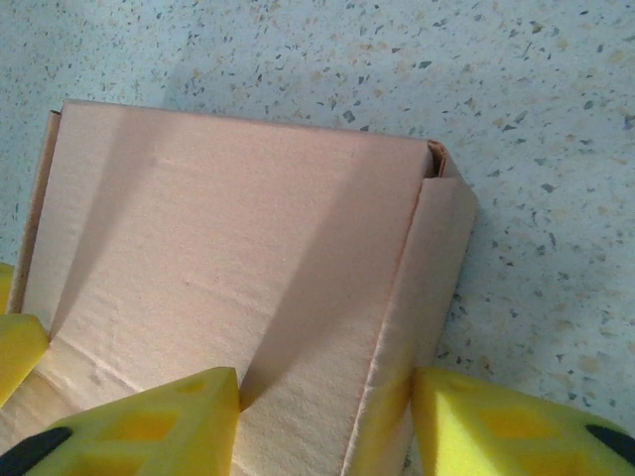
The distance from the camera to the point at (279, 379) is 8.8cm.
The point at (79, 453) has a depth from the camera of 5.9cm.
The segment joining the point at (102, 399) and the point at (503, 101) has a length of 15.0cm.
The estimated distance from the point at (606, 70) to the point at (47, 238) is 18.3cm.
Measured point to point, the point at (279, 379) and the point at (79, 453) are 4.1cm apart.
